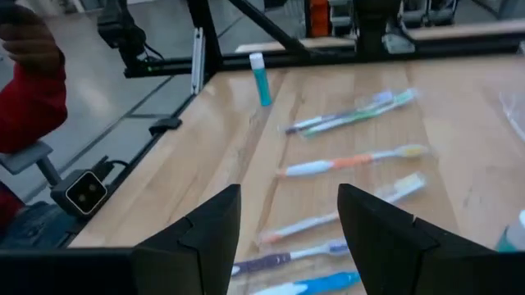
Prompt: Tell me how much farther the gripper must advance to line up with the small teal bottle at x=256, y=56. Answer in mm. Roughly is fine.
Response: 374mm

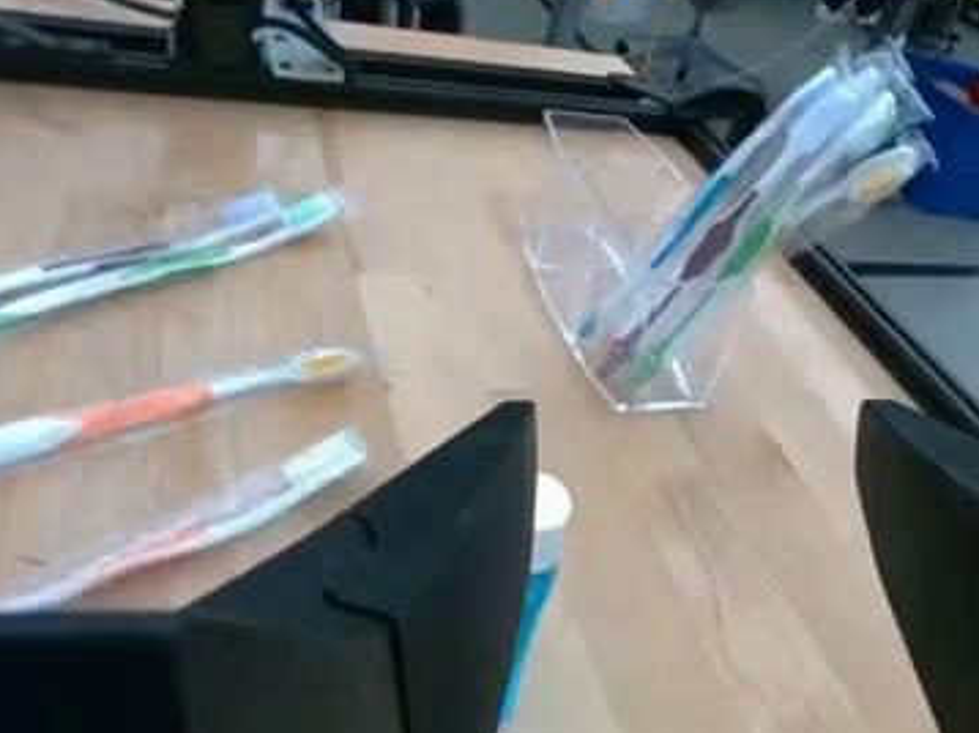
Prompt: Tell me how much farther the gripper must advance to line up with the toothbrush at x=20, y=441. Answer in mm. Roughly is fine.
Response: 187mm

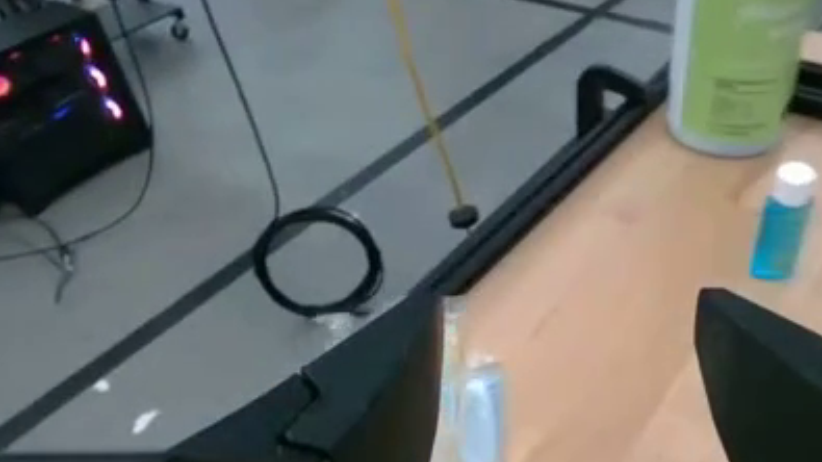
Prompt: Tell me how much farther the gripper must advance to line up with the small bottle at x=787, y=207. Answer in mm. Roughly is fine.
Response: 312mm

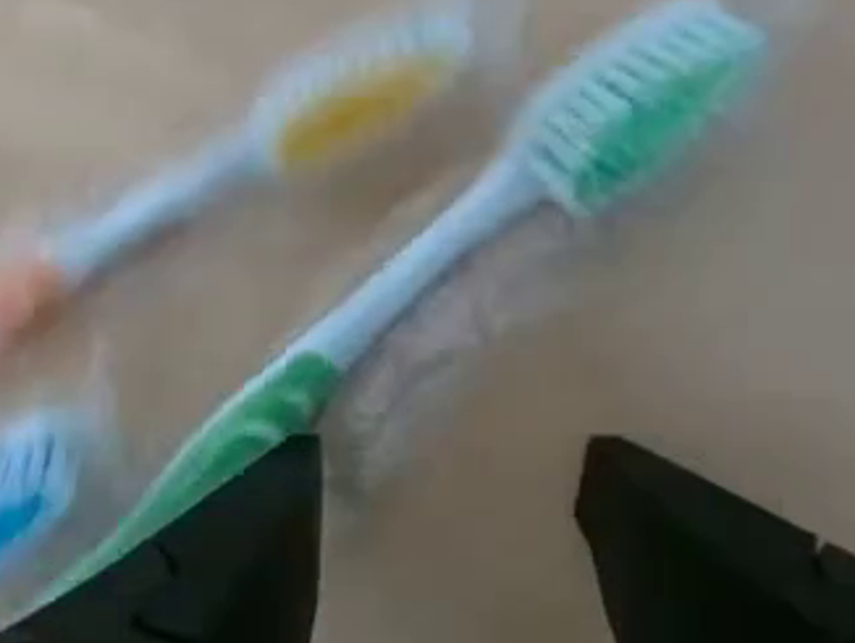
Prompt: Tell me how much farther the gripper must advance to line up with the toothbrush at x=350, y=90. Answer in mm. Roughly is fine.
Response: 31mm

